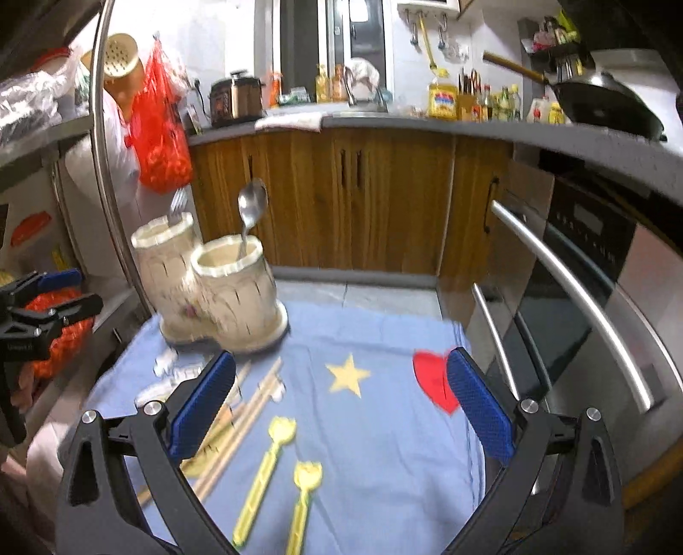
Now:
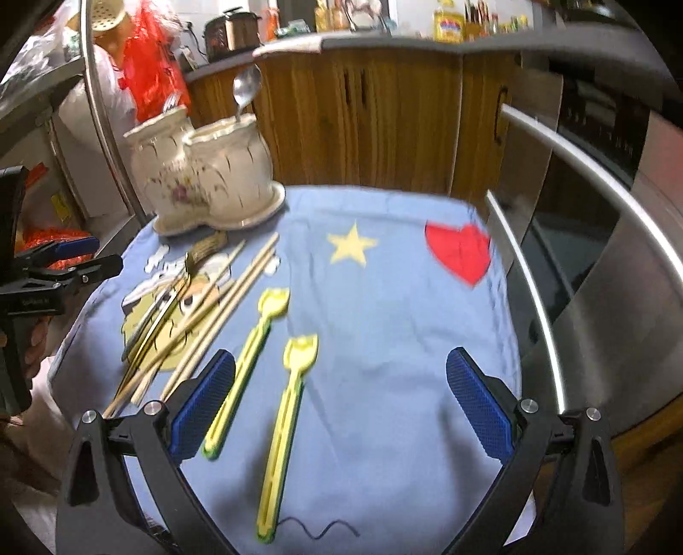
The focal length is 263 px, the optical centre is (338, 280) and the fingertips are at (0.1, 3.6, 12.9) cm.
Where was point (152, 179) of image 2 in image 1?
[162, 295]
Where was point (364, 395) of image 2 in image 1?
[360, 507]
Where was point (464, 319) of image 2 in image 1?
[443, 447]
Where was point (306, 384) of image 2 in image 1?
[313, 499]
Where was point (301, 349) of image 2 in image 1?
[308, 472]
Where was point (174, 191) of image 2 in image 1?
[183, 309]
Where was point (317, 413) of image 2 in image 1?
[323, 520]
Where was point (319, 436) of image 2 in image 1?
[325, 537]
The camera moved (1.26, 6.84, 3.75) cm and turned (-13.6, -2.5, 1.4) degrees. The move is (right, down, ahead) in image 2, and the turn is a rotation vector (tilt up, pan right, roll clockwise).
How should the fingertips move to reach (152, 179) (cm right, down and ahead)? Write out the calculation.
In image 1: (162, 295)
Lens distortion: too large to triangulate
Depth by eye ≈ 21.3 cm
Right of the camera ≈ -19.8 cm
Down from the camera ≈ -10.6 cm
Offset = (right, down, depth) - fingertips = (-19.8, -10.6, 21.3) - (0.1, 3.6, 12.9) = (-19.9, -14.2, 8.4) cm
Between the fingers? no
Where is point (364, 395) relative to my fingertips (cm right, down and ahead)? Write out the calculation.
In image 1: (360, 507)
Lens distortion: too large to triangulate
Depth by eye ≈ 14.5 cm
Right of the camera ≈ 1.5 cm
Down from the camera ≈ 6.9 cm
Offset = (right, down, depth) - fingertips = (1.5, 6.9, 14.5) - (0.1, 3.6, 12.9) = (1.4, 3.3, 1.6) cm
Between the fingers? no
